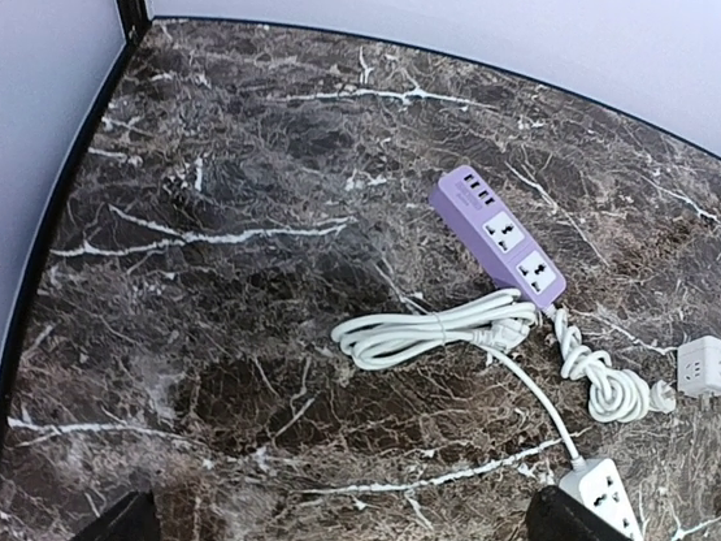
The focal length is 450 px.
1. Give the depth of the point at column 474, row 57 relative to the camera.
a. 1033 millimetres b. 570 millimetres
b
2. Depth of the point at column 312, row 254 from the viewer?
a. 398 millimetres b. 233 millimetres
a
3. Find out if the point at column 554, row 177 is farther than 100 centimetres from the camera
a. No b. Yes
a
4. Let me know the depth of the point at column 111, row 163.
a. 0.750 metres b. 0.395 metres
b
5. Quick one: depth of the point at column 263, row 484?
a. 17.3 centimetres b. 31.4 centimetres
b
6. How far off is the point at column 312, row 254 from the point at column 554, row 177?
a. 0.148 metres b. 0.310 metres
b
